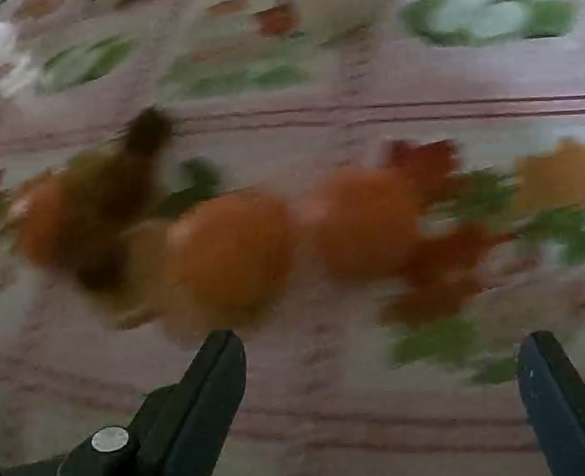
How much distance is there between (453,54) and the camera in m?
0.205

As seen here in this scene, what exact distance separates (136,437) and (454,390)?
93 millimetres

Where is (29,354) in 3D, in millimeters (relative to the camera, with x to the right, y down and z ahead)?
(-111, 49, 191)

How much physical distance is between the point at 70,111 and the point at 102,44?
0.058 metres

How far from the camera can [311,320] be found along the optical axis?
164 millimetres

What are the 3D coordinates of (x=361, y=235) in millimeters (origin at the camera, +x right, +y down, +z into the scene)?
(20, -1, 151)

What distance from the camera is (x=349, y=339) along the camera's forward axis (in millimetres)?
157

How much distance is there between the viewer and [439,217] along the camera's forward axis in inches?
6.62

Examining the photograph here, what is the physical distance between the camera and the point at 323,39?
9.02 inches

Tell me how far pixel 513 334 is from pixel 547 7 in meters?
0.161

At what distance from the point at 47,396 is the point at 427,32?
22.5cm

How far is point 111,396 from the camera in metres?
0.172

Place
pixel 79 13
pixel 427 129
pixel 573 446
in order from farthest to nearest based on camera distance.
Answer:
pixel 79 13 → pixel 427 129 → pixel 573 446

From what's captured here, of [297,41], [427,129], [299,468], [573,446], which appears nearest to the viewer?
[573,446]

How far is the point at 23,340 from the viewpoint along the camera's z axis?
19.6 cm

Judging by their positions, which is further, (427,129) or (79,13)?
(79,13)

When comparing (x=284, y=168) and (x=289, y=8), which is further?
(x=289, y=8)

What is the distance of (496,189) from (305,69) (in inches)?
4.19

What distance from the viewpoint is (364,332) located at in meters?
0.157

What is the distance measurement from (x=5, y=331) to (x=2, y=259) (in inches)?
1.61

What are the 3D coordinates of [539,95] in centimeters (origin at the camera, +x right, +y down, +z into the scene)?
(9.6, -5.6, 17.9)

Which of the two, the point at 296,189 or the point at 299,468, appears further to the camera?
the point at 296,189

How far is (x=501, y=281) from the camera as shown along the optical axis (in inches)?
5.91
